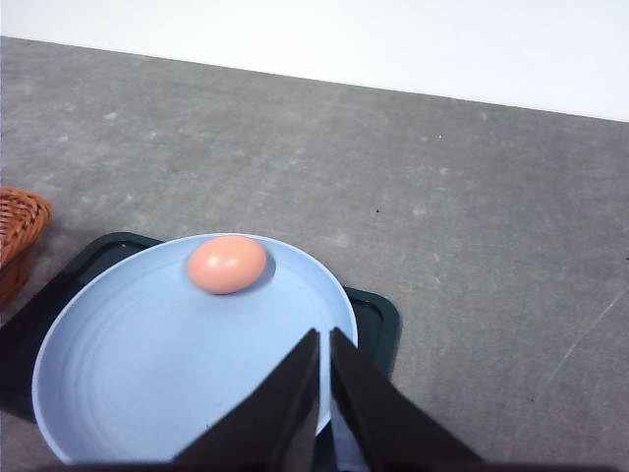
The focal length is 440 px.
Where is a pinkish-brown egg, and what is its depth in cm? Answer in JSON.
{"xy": [226, 265], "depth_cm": 32.0}
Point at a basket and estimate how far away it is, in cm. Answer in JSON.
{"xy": [25, 210], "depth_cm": 33.7}
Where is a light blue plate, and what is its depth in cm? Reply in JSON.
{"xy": [147, 358], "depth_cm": 30.1}
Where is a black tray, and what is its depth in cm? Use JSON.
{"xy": [23, 334], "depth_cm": 31.7}
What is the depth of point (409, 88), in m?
0.645
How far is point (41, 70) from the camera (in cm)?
67.8
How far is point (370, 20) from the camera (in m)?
0.600
